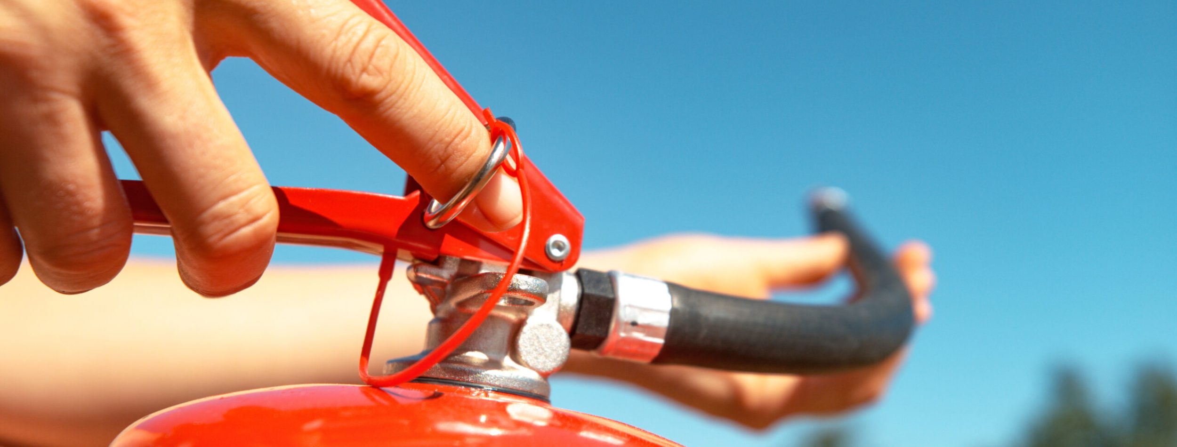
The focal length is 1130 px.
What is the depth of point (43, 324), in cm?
41.3
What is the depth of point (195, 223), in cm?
22.4
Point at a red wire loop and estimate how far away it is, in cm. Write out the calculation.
Pixel: (477, 314)
Endpoints: (382, 385), (524, 159)
Apparent size = sqrt((524 - 382)^2 + (385 - 159)^2) = 267 px
Real size: about 5.8 cm
Depth = focal length * real size / apparent size = 1130 * 5.8 / 267 = 24.5 cm
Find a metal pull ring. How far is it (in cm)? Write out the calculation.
Pixel: (467, 191)
Endpoints: (429, 227), (506, 142)
Apparent size = sqrt((506 - 429)^2 + (227 - 142)^2) = 115 px
Real size: about 2.5 cm
Depth = focal length * real size / apparent size = 1130 * 2.5 / 115 = 24.6 cm
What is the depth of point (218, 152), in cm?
22.0
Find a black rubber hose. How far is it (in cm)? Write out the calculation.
Pixel: (796, 323)
Endpoints: (652, 361), (909, 293)
Apparent size = sqrt((909 - 652)^2 + (361 - 293)^2) = 266 px
Real size: about 7.6 cm
Depth = focal length * real size / apparent size = 1130 * 7.6 / 266 = 32.3 cm
